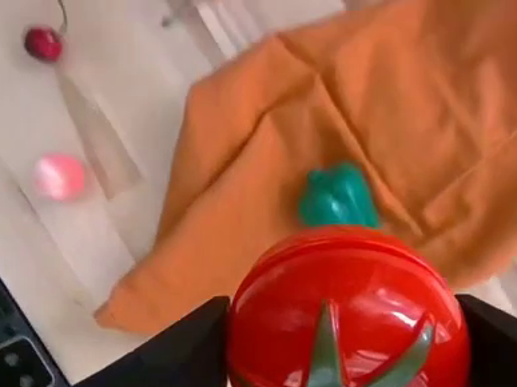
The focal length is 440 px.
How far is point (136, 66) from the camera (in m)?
0.300
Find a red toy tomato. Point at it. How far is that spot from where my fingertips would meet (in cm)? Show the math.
Where the fingertips would meet: pixel (349, 314), depth ≈ 10.9 cm
Red toy tomato: pixel (349, 346), depth ≈ 8.1 cm
Ahead = object depth - fingertip depth = 8.1 - 10.9 = -2.8 cm
Right of the fingertips ≈ -0.3 cm
Down from the fingertips ≈ 0.1 cm
Distance = √(ahead² + right² + down²) = √((-2.8)² + (-0.3)² + 0.1²) = 2.8 cm
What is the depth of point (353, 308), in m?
0.081
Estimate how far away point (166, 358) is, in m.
0.073
